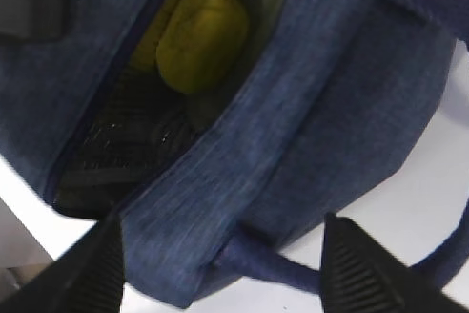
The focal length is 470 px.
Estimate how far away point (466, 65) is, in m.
0.287
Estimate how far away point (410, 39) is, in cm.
17.8
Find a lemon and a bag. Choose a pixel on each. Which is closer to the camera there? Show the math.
Lemon: at (203, 40), depth ≈ 27.6 cm
Bag: at (323, 112), depth ≈ 17.1 cm
Compare the depths: 17.1 < 27.6
Closer: bag
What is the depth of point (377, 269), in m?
0.090
